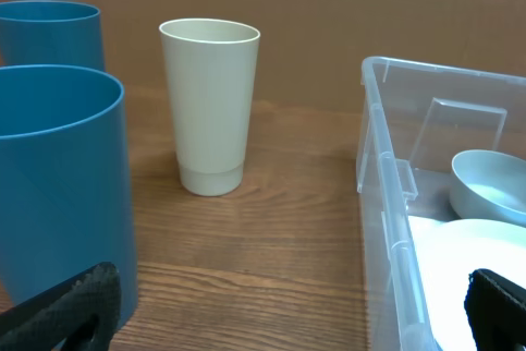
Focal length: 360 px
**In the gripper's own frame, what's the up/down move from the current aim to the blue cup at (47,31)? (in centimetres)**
Up 3.7 centimetres

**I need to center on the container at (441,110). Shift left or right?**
Right

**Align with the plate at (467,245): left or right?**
Right

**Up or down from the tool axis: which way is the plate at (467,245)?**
Down

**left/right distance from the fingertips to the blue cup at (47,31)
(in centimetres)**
Left 20.6 centimetres

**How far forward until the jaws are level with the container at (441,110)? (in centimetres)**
33.8 centimetres

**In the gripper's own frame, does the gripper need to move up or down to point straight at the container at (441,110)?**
Down

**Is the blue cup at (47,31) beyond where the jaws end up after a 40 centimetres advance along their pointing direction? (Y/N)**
N

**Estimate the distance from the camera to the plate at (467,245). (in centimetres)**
31.9 centimetres

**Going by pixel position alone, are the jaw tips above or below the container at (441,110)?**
Below

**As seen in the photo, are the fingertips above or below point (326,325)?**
Above

